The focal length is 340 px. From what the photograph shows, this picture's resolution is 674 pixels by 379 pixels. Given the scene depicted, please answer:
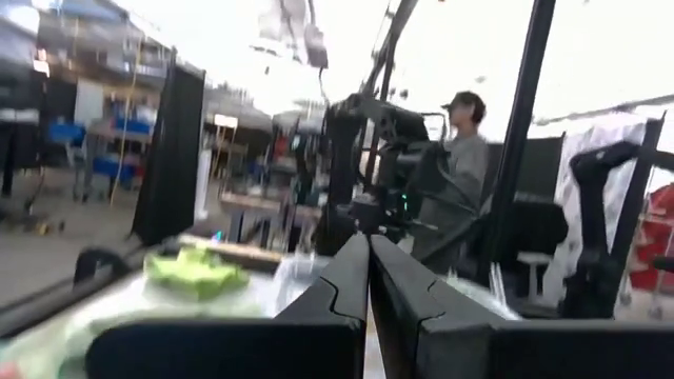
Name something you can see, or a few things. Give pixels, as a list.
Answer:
- person (461, 167)

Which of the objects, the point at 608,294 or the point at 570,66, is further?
the point at 570,66

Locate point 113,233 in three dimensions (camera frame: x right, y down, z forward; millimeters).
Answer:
(-2406, 428, 3593)

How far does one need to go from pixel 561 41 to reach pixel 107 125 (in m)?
5.54

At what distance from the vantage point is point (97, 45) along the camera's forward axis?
4.36 meters

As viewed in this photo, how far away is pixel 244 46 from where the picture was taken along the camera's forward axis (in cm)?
465.1

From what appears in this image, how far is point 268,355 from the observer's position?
35mm

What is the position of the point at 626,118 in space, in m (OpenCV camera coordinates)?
(2.306, -0.600, 2.711)

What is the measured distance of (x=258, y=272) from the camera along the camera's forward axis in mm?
782

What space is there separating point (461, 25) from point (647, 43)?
1574 mm

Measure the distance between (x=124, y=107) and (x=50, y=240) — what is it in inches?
87.12

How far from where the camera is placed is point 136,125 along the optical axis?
468.1 centimetres

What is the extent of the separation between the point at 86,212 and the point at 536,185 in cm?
505.6

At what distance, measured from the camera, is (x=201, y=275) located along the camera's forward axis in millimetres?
609

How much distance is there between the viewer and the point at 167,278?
0.61 metres

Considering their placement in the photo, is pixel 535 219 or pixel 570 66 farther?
pixel 570 66

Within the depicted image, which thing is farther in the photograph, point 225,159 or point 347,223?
point 225,159

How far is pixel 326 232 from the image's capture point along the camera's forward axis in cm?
76.4
